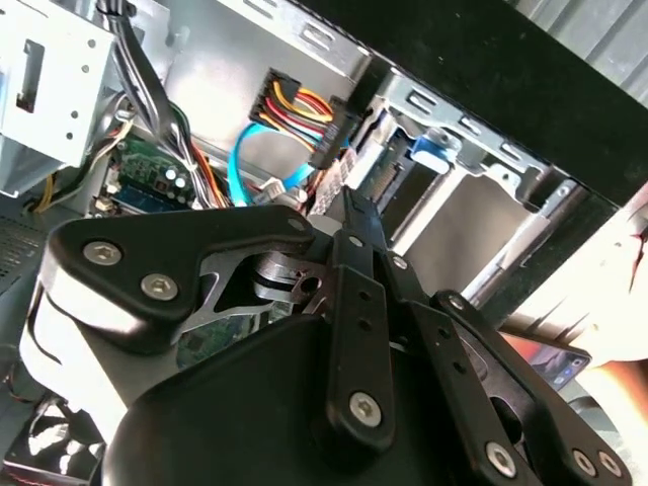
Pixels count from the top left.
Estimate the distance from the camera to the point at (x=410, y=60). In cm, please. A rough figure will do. around 14 centimetres
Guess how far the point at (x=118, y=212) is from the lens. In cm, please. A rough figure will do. around 34 centimetres
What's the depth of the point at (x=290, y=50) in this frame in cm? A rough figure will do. around 30 centimetres
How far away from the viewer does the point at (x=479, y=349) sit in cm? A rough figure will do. around 11 centimetres
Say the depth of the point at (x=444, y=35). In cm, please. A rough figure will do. around 14 centimetres
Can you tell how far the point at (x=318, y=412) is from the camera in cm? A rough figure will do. around 6 centimetres
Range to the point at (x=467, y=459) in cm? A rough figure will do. around 6 centimetres
